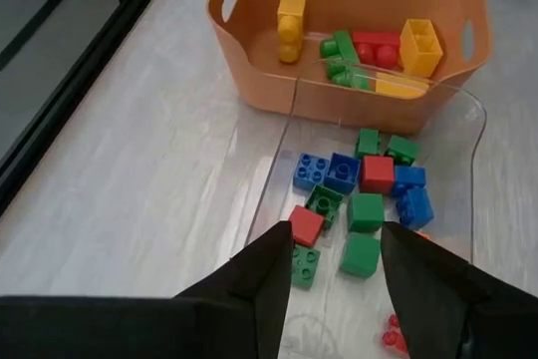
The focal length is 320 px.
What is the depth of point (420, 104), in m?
0.333
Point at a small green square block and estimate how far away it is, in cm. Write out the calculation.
Pixel: (306, 255)
Endpoints: (298, 286), (307, 248)
Size in the image = sqrt((307 - 298)^2 + (286 - 248)^2) = 39 px
Real size ≈ 3.5 cm
Distance = focal length * real size / size in the image = 320 * 3.5 / 39 = 28.7 cm
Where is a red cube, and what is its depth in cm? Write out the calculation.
Pixel: (377, 171)
Endpoints: (360, 173), (393, 176)
Size in the image = sqrt((393 - 360)^2 + (176 - 173)^2) = 33 px
Real size ≈ 3.4 cm
Distance = focal length * real size / size in the image = 320 * 3.4 / 33 = 33.0 cm
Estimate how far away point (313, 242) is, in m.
0.306
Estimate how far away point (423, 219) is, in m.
0.316
